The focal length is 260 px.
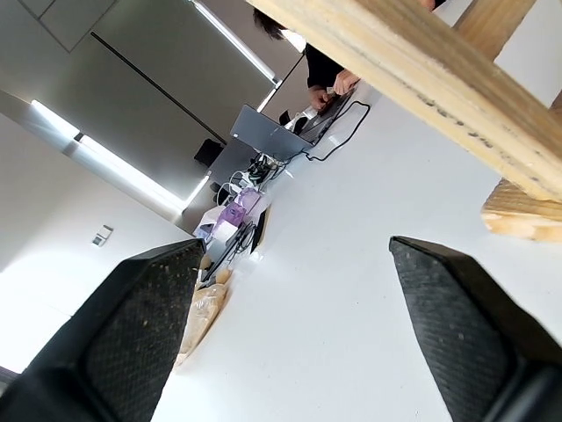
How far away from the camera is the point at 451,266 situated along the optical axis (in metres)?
0.07

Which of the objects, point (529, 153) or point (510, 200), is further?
point (510, 200)

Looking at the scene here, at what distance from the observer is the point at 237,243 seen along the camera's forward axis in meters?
0.86

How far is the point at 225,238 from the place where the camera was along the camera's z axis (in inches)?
34.69

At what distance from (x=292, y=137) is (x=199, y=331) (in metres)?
0.61

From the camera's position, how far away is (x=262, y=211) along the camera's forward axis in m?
0.85

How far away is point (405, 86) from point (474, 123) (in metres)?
0.04

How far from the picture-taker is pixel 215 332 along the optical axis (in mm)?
529

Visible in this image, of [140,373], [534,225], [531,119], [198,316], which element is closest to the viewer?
[140,373]

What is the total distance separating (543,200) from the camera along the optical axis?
0.509ft

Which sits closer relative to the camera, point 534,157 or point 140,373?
point 140,373

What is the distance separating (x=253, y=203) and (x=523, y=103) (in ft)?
3.05

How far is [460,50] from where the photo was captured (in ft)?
0.35

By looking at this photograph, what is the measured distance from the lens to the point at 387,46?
10.6cm

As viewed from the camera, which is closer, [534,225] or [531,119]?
[531,119]

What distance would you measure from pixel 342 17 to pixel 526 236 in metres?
0.18

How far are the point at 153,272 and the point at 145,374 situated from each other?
0.079ft

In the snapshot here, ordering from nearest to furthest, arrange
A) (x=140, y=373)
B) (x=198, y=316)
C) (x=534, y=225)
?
(x=140, y=373) → (x=534, y=225) → (x=198, y=316)

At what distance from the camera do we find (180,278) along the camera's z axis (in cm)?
8.2

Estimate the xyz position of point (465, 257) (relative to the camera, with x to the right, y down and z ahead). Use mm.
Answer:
(46, 8, 70)

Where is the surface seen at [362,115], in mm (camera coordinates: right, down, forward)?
(188, -287, 681)

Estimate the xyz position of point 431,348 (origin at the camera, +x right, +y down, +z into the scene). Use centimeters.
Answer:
(4.0, 3.4, 7.4)
